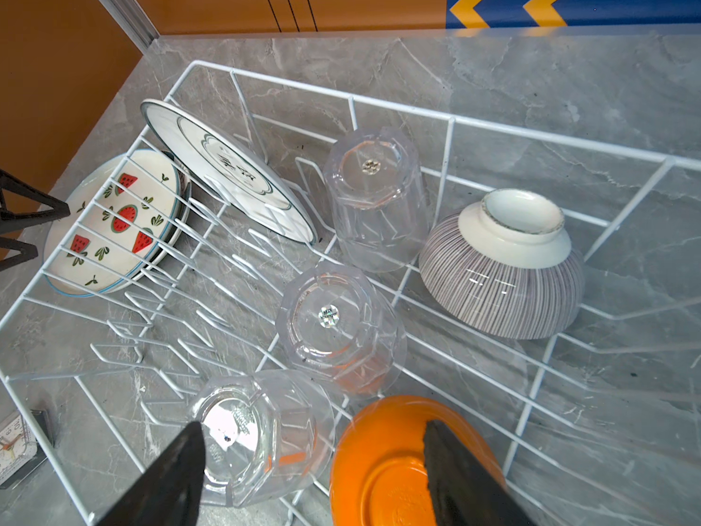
1. If each half of the frame held a separate inventory, which half's inventory, right or left, would contain the white plate at x=75, y=269? Answer in JSON.
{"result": "left"}
2. If I poke the white plate at x=75, y=269 on its left side, will it slide toward the centre of the photo? Answer in JSON.
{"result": "yes"}
